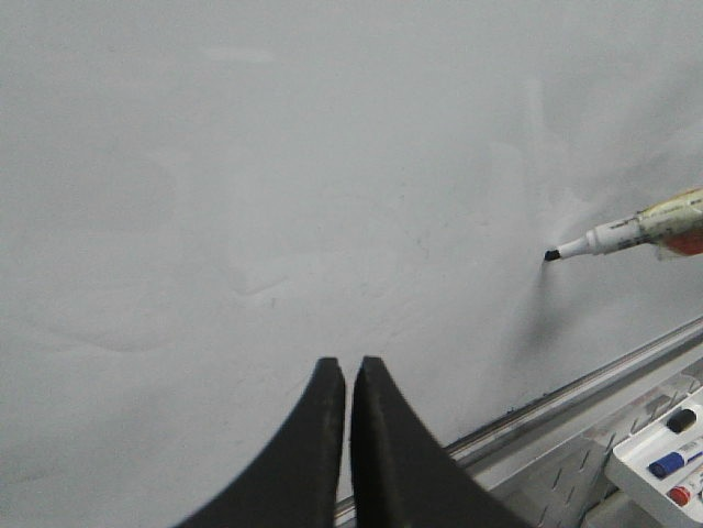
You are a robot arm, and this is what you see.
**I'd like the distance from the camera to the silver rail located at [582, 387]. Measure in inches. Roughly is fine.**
The distance between the lens and the silver rail located at [582, 387] is 15 inches.

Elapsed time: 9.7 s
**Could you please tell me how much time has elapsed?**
9.7 seconds

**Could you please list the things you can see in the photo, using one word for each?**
Whiteboard, markers, rail, tray, gripper

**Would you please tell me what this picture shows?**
A marker with a black tip is held near a blank whiteboard with a metal rail along its lower edge, while more markers lie in a white tray at the lower right and dark gripper fingers show at the bottom.

